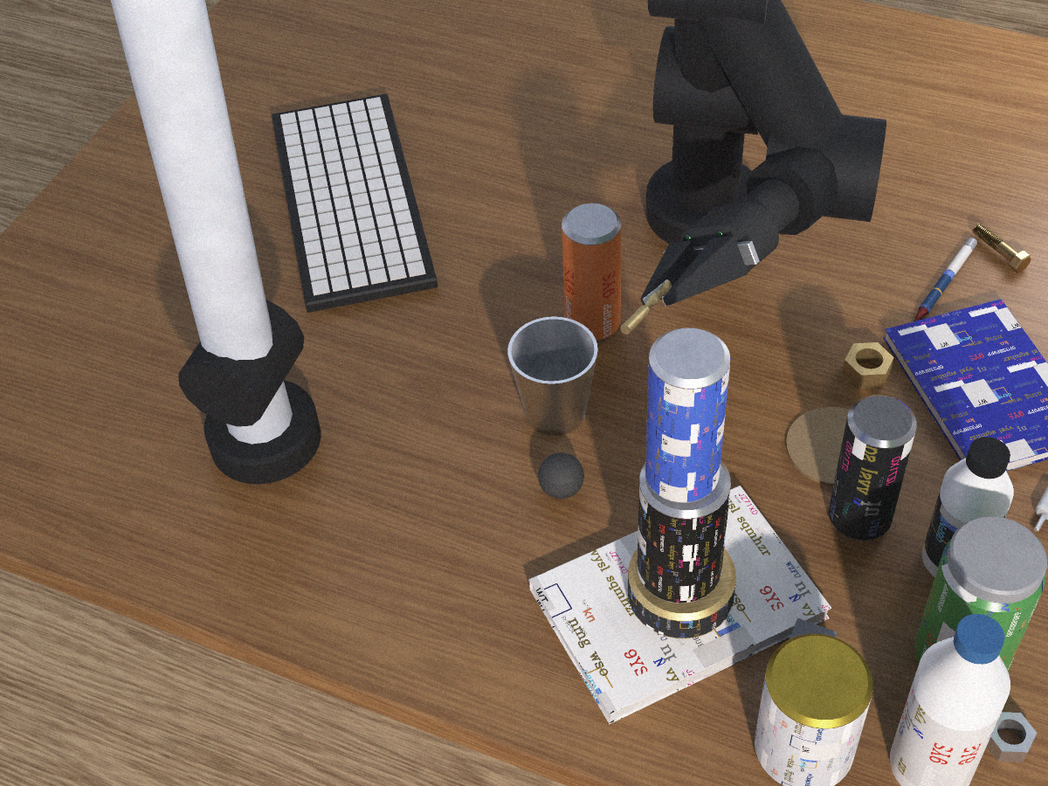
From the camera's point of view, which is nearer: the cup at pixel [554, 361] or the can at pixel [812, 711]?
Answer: the can
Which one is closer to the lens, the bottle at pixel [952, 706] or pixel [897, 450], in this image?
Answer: the bottle at pixel [952, 706]
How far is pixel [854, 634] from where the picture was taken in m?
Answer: 1.146 meters
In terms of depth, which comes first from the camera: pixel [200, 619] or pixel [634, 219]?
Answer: pixel [200, 619]
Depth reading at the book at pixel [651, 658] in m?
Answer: 1.122 meters
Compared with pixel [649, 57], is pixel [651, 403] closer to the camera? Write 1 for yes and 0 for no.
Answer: 1
